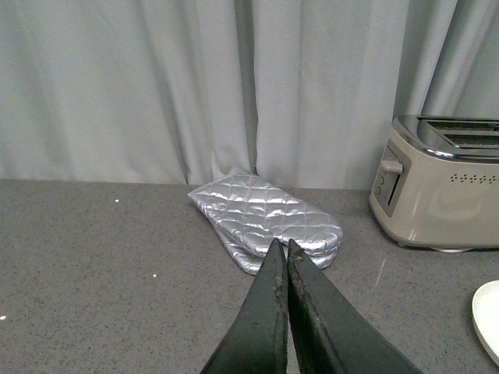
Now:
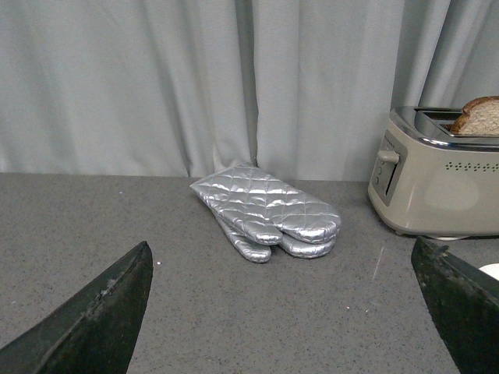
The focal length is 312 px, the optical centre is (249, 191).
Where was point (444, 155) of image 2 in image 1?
[448, 166]
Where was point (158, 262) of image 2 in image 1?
[154, 275]
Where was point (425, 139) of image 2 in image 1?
[429, 150]
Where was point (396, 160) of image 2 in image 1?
[399, 171]
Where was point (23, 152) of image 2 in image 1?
[18, 158]
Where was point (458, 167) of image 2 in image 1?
[463, 179]
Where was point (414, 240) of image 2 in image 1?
[417, 252]
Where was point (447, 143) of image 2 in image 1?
[452, 155]
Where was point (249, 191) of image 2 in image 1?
[248, 200]
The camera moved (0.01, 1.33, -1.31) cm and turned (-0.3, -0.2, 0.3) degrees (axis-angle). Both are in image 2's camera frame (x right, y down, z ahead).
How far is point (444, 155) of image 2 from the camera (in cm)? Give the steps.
Match in image 1: (448, 166)
Lens distortion: small
Corrected for the turn = (448, 166) rotated by (0.3, 0.2, -0.3) degrees = (449, 163)
Parallax in y = 163 − 155 = 8 px, too small to triangulate
Depth ≈ 43.5 cm
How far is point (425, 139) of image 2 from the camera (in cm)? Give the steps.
Match in image 1: (429, 150)
Lens distortion: small
Corrected for the turn = (429, 150) rotated by (0.3, 0.2, -0.3) degrees = (430, 147)
Parallax in y = 147 − 139 = 8 px, too small to triangulate
Depth ≈ 43.9 cm
